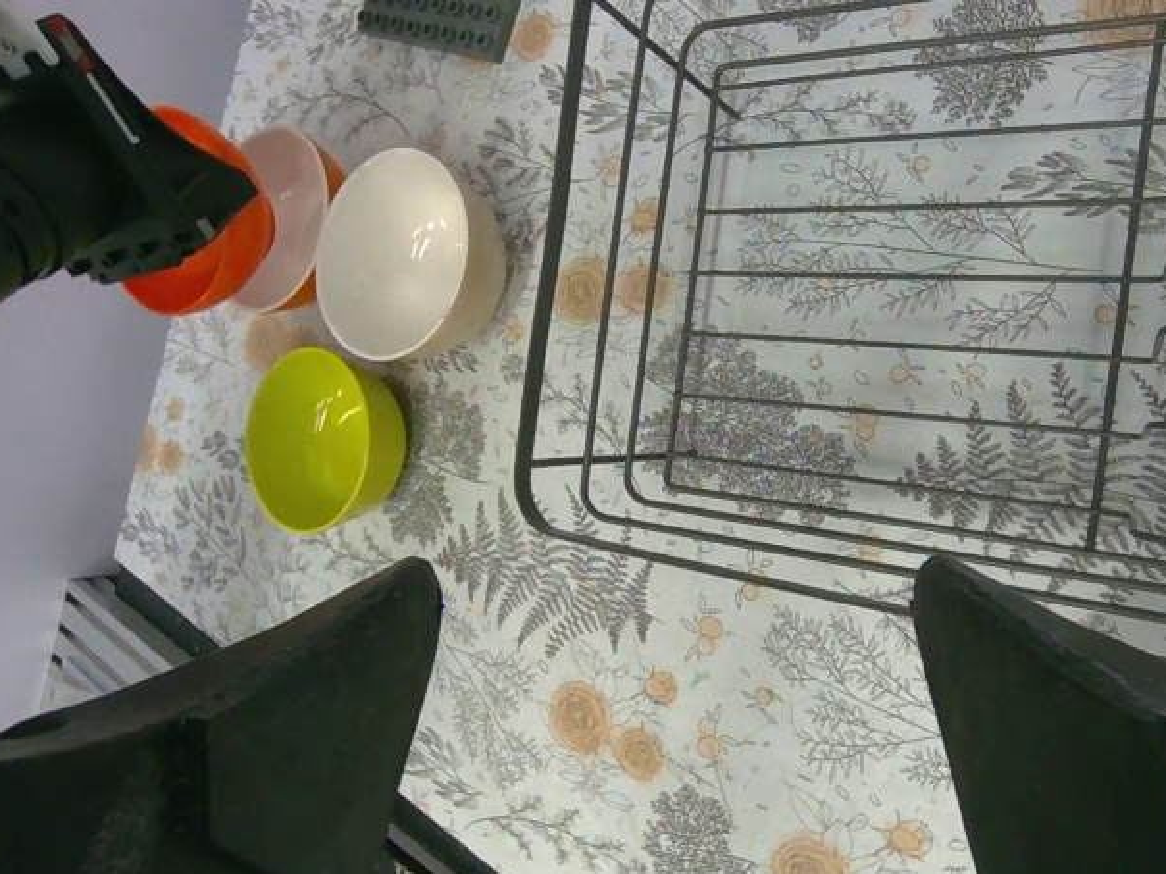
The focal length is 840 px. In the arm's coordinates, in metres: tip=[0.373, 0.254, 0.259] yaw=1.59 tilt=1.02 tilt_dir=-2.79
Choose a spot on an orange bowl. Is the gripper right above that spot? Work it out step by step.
Orange bowl: pixel (181, 289)
Spot straight below the gripper: (951, 539)
Gap right in the image ≈ -0.386 m
Gap up in the image ≈ 0.139 m
Image right, in the arm's axes = (cos(yaw), sin(yaw)) = (cos(1.59), sin(1.59)) = (-0.019, 1.000)
Image up, in the arm's axes = (-sin(yaw), cos(yaw)) = (-1.000, -0.019)
Move = gap right × image right + gap up × image up = -0.386 × (-0.019, 1.000) + 0.139 × (-1.000, -0.019) = (-0.132, -0.389) m
Goal = tip + move = (0.373, 0.254) + (-0.132, -0.389) = (0.241, -0.135) m
Length of the move = √((-0.132)² + (-0.389)²) = 0.411 m
Lined up (within 0.02 m)? 0.411 ≥ 0.02, so no
